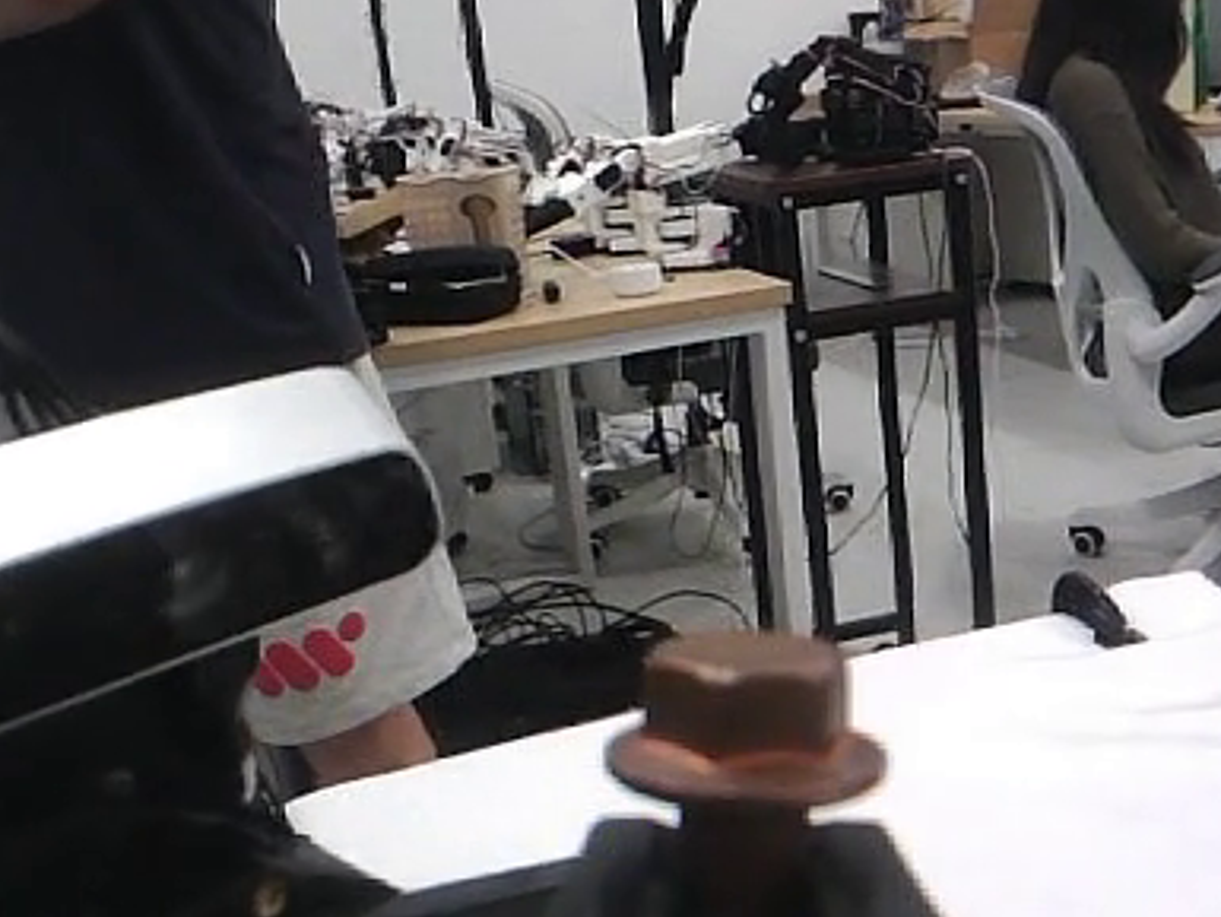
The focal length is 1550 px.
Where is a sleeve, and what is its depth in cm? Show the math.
Position in the image: (1092, 106)
Opposite edges: (1059, 73), (1193, 270)
Size in the image = √((1193 − 1059)² + (270 − 73)²) = 238 px
Physical size ≈ 39.3 cm
Distance = focal length × physical size ÷ size in the image = 1550 × 39.3 ÷ 238 = 255.9 cm
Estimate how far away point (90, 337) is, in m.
1.034
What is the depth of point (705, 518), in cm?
331.2
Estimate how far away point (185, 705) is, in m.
0.212
